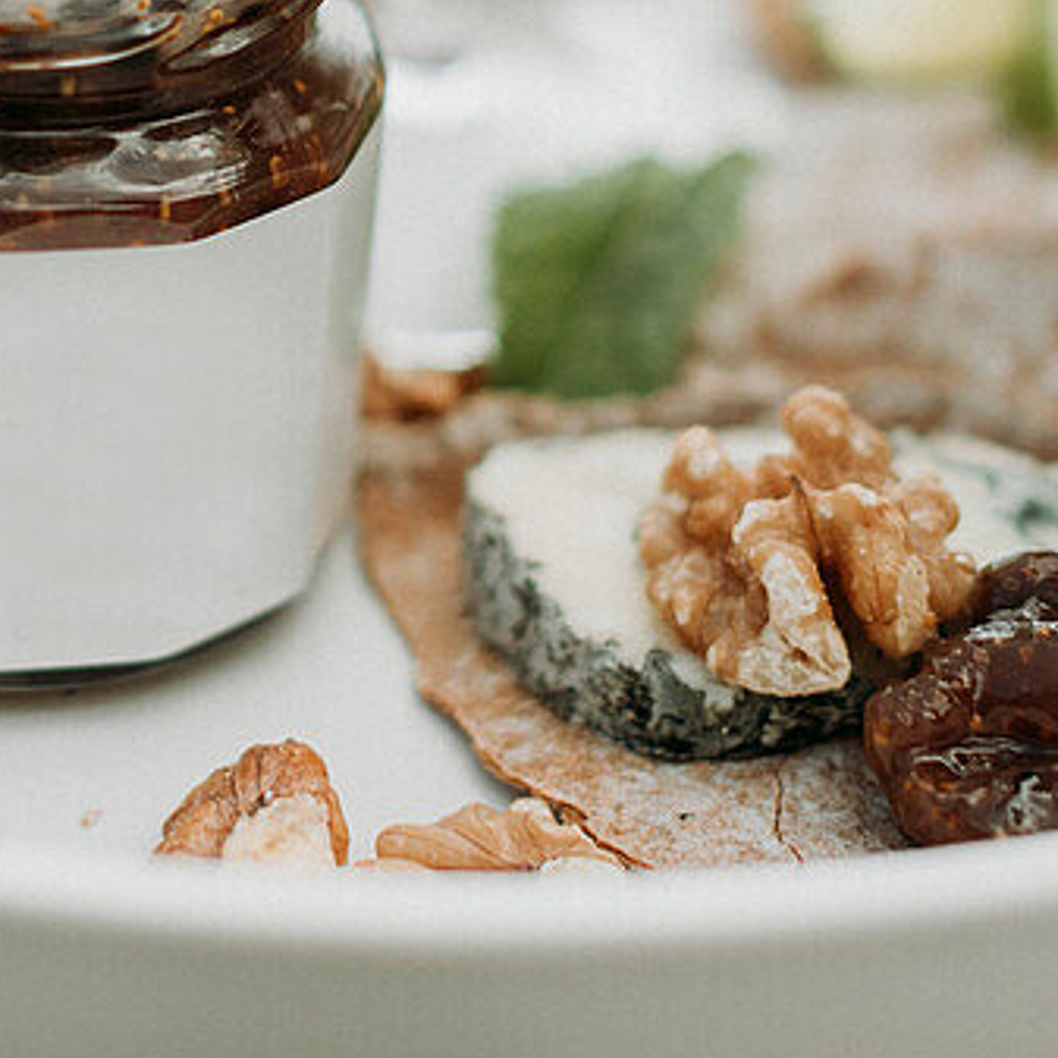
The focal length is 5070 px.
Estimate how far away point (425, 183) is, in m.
0.491
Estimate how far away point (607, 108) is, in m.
0.517
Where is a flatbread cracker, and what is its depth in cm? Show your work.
Location: (566, 748)
Edge pixels: (359, 547), (890, 852)
Apparent size = sqrt((890 - 359)**2 + (852 - 547)**2) = 612 px
True size ~ 4.7 cm
Distance from the camera = focal length * true size / apparent size = 5070 * 4.7 / 612 = 38.9 cm
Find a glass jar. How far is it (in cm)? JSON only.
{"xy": [10, 196], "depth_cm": 38.1}
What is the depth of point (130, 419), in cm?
39.0
